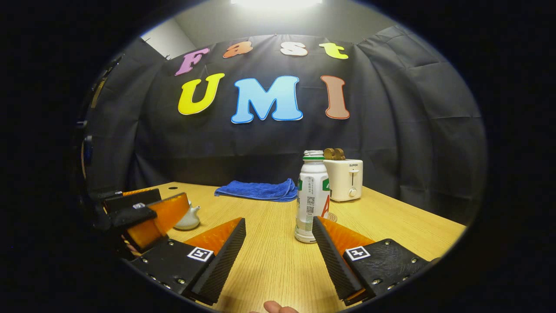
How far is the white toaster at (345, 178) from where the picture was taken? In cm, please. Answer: I'd say 43.8 cm.
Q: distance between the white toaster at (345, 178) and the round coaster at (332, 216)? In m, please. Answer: Roughly 0.167 m in a straight line.
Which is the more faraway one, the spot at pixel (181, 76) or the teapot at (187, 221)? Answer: That would be the spot at pixel (181, 76).
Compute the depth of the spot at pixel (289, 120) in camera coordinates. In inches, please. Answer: About 25.6 in.
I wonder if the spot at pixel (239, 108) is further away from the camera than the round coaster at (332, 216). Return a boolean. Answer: true
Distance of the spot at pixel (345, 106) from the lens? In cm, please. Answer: Around 66.1 cm.
